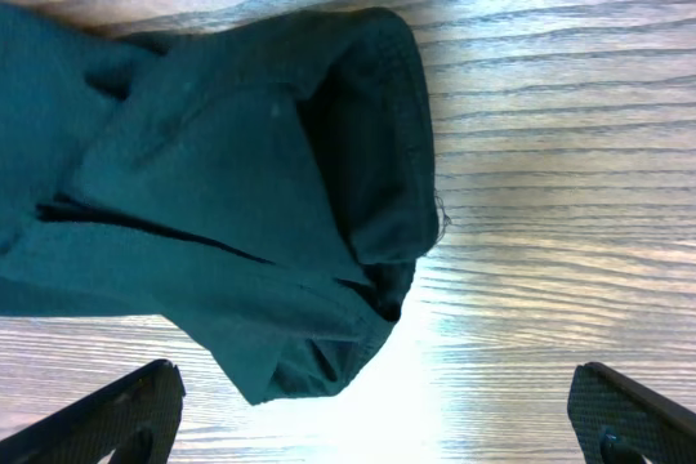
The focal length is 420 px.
How far ahead, along the approach direction, is the black garment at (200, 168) from the gripper fingers? No need to be exact.
Answer:
4 in
For the next grasp on the black garment, shift left or shift right?
Answer:
left
